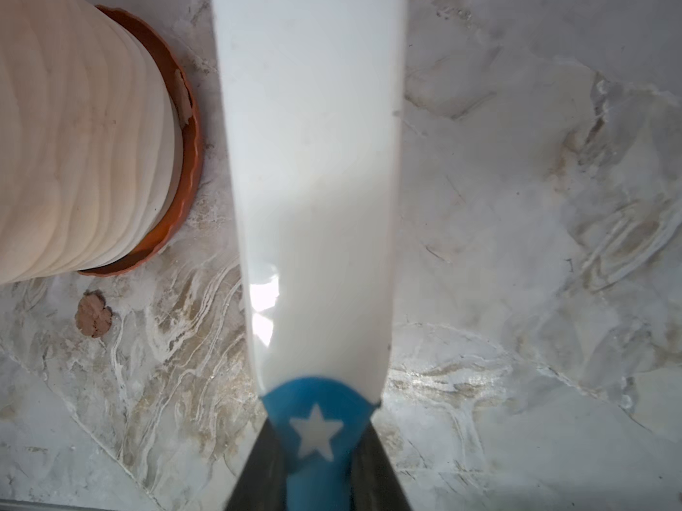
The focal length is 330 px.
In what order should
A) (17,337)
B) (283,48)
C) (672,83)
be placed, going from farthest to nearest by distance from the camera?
(17,337) > (672,83) > (283,48)

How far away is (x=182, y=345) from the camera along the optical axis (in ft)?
0.97

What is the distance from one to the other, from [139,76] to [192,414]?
0.27 metres

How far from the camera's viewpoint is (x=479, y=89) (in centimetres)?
22.7

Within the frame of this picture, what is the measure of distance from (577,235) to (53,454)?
1.741 feet

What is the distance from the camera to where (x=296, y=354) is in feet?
0.21

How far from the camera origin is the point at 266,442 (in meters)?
0.08

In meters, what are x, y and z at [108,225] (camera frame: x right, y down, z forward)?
(-0.161, -0.019, 0.214)

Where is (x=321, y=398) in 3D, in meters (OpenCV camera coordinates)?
(-0.004, 0.027, 0.066)

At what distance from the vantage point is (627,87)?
0.693ft

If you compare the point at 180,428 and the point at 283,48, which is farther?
the point at 180,428

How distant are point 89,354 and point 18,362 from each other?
0.11 m

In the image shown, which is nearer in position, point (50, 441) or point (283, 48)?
point (283, 48)

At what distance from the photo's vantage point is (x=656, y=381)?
0.730 feet

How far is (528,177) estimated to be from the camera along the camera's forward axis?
22.6 centimetres

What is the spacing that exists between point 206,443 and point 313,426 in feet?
0.96

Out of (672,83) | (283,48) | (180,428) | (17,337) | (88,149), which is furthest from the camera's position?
(17,337)

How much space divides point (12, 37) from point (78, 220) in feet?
0.30

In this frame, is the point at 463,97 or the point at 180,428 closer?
the point at 463,97

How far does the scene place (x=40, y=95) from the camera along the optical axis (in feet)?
0.50

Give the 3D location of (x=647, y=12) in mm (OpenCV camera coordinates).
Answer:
(183, -136, 206)

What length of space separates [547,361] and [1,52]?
344 mm

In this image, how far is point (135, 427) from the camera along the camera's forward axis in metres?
0.32
